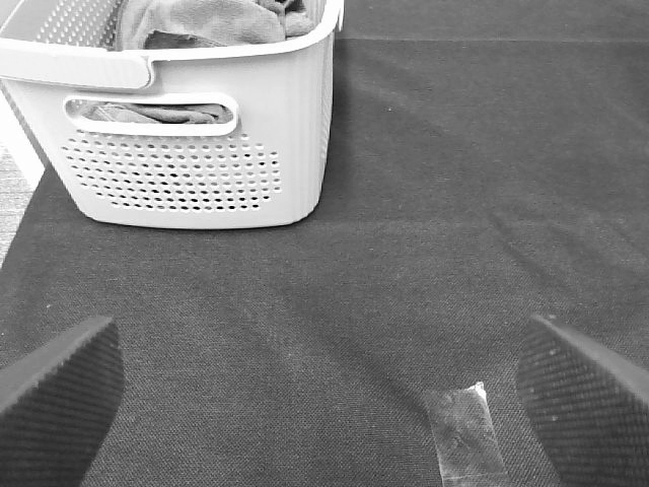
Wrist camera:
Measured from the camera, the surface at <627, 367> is 9.4 centimetres away.
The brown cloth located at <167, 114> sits 40.1 centimetres from the camera.
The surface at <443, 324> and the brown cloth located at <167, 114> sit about 27.7 centimetres from each other.
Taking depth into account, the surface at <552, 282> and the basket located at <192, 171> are 31.4 centimetres apart.
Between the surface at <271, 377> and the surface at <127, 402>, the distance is 10.3 centimetres.
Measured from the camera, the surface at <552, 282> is 42.8 centimetres away.
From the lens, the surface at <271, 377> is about 37.3 centimetres away.
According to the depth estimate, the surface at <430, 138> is 55.1 centimetres from the camera.
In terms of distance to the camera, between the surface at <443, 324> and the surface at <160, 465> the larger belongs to the surface at <443, 324>.
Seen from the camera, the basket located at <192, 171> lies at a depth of 39.9 centimetres.
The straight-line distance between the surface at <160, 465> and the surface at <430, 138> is 40.2 centimetres.
